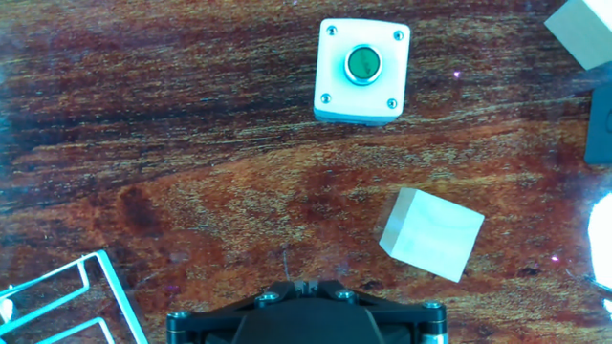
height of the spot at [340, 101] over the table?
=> 7.4 cm
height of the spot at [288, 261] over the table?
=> 0.0 cm
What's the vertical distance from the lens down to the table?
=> 41.3 cm
